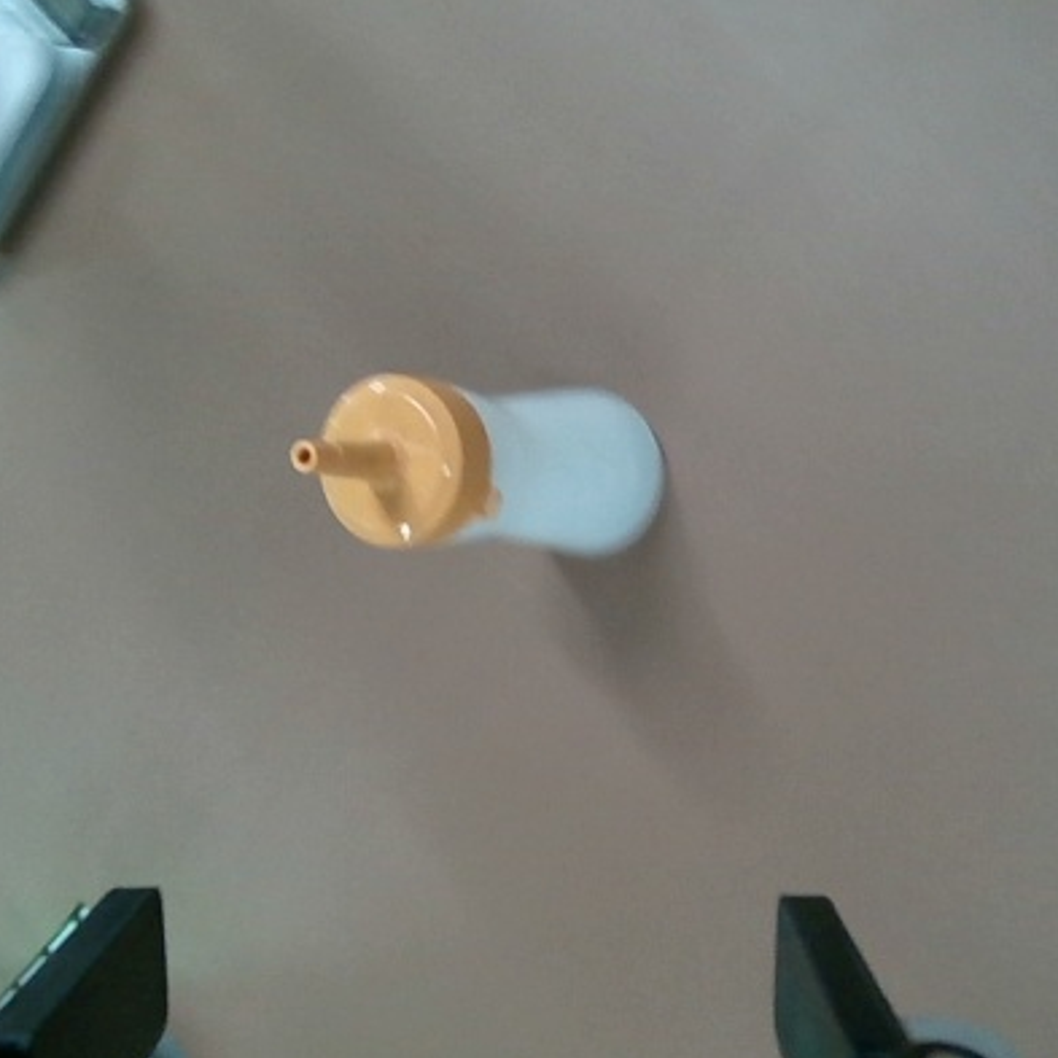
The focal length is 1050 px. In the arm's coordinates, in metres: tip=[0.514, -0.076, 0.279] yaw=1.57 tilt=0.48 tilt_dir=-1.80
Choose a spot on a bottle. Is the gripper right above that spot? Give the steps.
Bottle: pixel (488, 464)
Going straight down, the gripper lands at: (835, 675)
Error right in the image ≈ -0.078 m
Error up in the image ≈ 0.081 m
Image right, in the arm's axes = (cos(yaw), sin(yaw)) = (cos(1.57), sin(1.57)) = (0.001, 1.000)
Image up, in the arm's axes = (-sin(yaw), cos(yaw)) = (-1.000, 0.001)
Move = error right · image right + error up · image up = -0.078 · (0.001, 1.000) + 0.081 · (-1.000, 0.001) = (-0.081, -0.078) m
Goal = tip + move = (0.514, -0.076) + (-0.081, -0.078) = (0.433, -0.154) m
Length of the move = √((-0.081)² + (-0.078)²) = 0.112 m
Lined up (within 0.02 m)? 0.112 ≥ 0.02, so no
